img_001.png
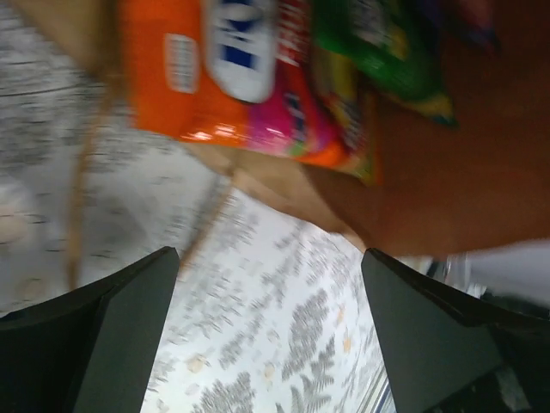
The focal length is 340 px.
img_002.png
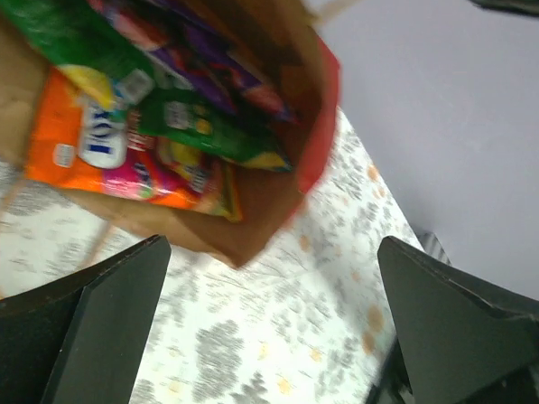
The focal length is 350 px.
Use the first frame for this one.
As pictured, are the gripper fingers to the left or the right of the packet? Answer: left
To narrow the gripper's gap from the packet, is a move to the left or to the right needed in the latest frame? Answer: left
